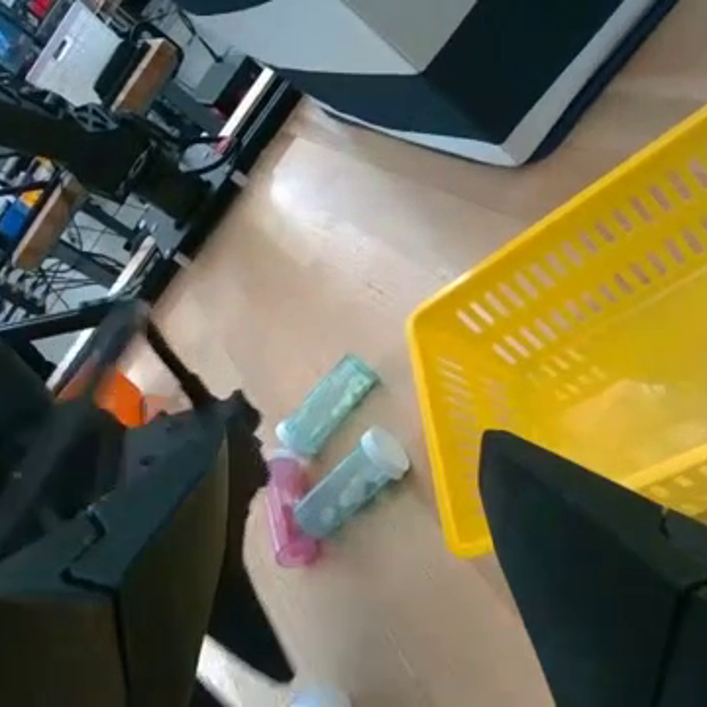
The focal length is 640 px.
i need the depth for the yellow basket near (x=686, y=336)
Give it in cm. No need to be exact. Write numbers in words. Twenty-four centimetres.
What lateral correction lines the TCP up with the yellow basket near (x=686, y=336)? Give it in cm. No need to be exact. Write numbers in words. Thirteen centimetres right.
